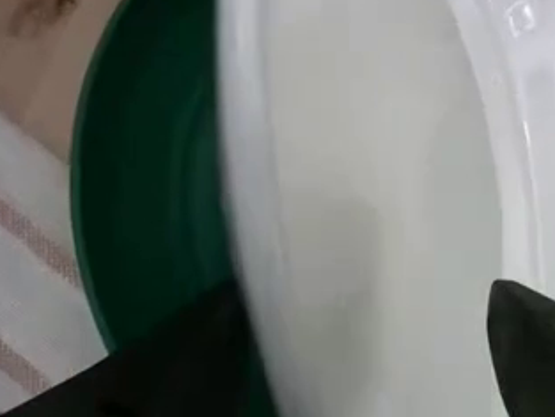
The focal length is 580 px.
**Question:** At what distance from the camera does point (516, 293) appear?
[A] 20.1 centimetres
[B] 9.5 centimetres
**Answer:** B

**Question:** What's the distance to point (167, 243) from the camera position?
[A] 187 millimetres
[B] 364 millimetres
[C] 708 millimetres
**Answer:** A

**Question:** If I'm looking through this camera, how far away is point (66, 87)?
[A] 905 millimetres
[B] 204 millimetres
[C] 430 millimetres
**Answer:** B

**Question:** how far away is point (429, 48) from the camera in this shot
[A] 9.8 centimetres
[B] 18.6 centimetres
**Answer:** B

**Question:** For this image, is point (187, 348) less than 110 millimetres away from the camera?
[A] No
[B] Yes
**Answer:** B

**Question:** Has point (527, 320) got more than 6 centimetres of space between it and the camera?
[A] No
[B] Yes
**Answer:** B

